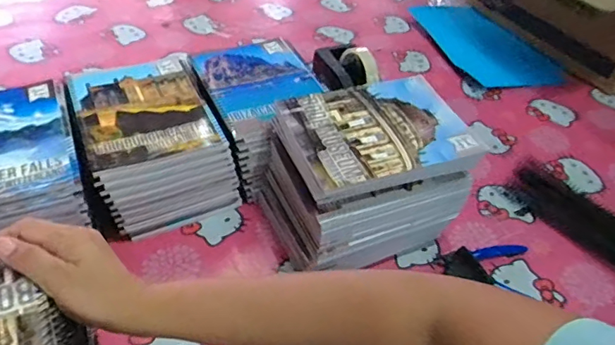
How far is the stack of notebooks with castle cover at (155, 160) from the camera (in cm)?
65.8
